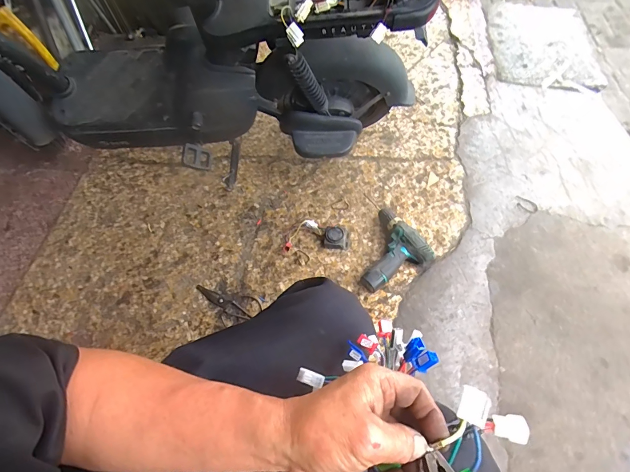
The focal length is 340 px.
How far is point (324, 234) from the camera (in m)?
0.925
